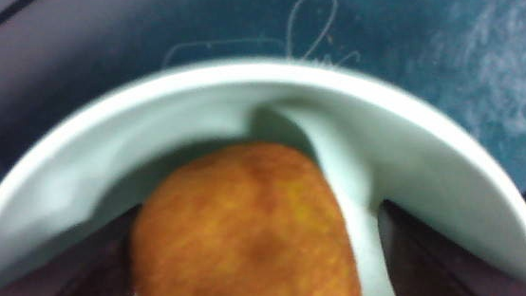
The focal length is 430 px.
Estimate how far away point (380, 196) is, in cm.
12.2
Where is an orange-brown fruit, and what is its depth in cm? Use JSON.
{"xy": [248, 245], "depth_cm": 8.7}
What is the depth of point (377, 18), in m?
0.14
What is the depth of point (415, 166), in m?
0.10
